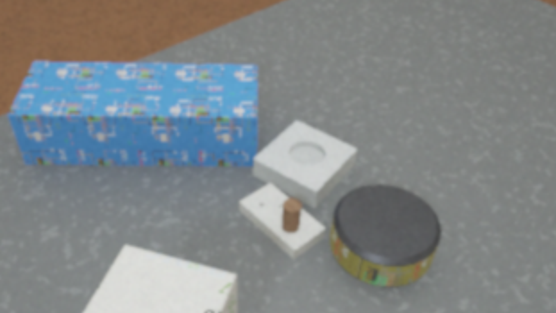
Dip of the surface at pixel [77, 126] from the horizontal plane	90°
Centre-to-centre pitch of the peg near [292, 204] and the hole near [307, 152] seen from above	8 cm
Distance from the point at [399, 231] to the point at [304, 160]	12 cm
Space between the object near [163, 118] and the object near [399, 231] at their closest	10 cm
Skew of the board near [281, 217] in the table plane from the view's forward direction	44°
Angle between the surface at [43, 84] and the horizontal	0°
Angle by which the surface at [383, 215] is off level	0°
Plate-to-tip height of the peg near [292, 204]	3 cm
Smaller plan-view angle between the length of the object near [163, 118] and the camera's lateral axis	2°
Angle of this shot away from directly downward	48°
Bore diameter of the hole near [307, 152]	3 cm
